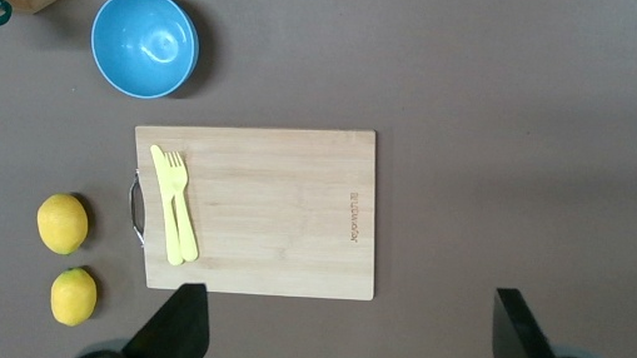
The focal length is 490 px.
(1) I need the width of the cutting board. Measure in millimetres.
Solution: 324 mm
(2) Depth of the cutting board from the viewer, in millimetres?
Solution: 663 mm
